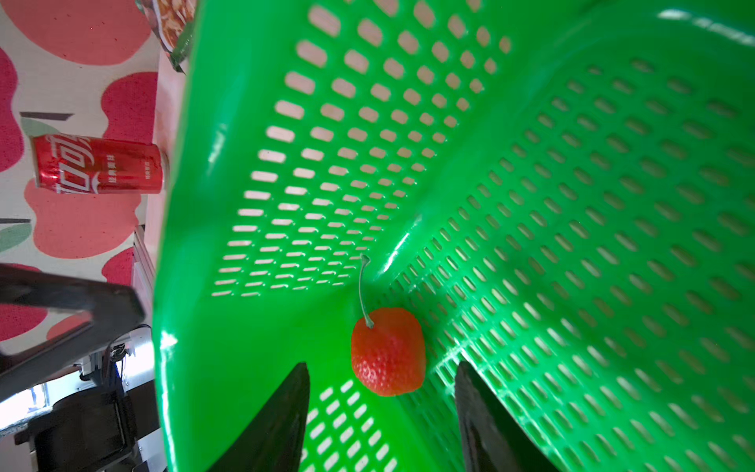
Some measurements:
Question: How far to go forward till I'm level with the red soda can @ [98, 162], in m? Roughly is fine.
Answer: Something like 0.25 m.

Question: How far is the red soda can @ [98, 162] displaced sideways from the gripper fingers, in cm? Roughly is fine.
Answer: 33 cm to the left.

